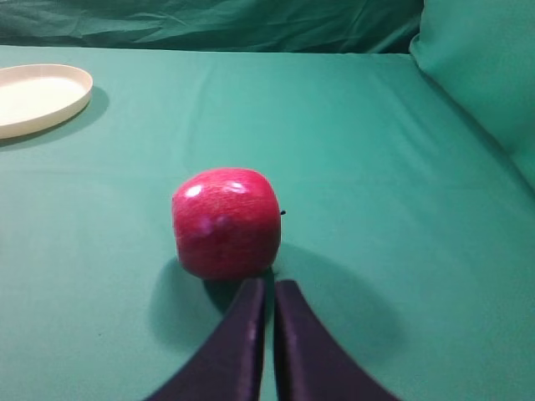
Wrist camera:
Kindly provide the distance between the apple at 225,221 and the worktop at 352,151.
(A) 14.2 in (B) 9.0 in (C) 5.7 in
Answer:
(B)
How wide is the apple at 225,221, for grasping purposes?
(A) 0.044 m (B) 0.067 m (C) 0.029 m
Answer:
(B)
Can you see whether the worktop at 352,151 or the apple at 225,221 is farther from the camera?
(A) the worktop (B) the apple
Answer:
(A)
